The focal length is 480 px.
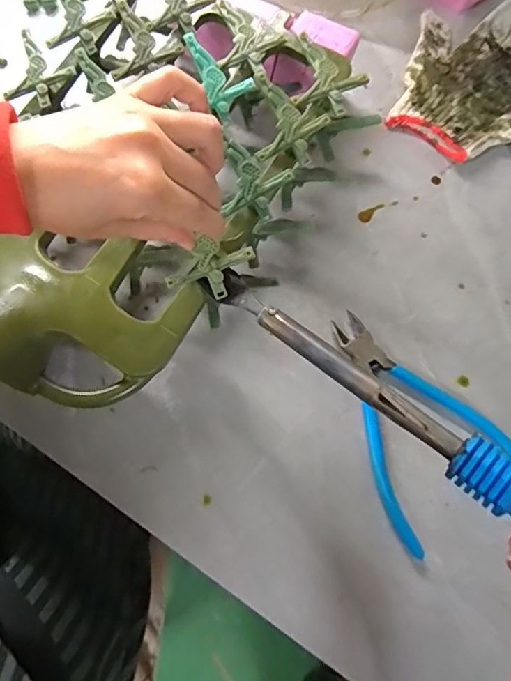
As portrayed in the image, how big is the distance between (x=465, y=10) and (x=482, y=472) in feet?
1.498

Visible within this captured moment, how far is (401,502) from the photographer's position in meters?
0.371

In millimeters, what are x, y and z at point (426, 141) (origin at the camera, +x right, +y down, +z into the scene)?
(149, -178, 425)

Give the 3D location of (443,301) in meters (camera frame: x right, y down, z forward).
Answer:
(0.140, -0.036, 0.400)

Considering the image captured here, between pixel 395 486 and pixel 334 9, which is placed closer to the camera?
pixel 395 486

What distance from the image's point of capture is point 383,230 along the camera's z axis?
0.407 metres

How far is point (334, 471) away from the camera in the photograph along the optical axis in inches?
14.34

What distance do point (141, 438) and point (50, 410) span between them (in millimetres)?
71

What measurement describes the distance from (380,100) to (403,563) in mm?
363

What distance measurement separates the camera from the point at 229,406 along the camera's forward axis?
367mm

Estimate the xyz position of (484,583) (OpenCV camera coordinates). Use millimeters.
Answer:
(134, 140, 365)

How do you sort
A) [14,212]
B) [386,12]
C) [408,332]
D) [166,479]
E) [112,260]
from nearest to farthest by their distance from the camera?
1. [14,212]
2. [112,260]
3. [166,479]
4. [408,332]
5. [386,12]

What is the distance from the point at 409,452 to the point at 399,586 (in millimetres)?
79

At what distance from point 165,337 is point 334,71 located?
0.222 m

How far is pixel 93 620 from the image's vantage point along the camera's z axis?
40.1 cm

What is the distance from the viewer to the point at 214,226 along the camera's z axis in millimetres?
288

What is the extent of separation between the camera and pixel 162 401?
0.360m

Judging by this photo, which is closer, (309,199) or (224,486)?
(224,486)

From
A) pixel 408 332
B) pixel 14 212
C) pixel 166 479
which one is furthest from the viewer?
pixel 408 332

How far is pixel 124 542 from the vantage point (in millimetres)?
458

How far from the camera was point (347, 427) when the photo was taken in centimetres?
36.9

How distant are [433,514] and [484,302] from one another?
0.157m

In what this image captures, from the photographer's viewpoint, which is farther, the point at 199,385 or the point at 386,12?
the point at 386,12
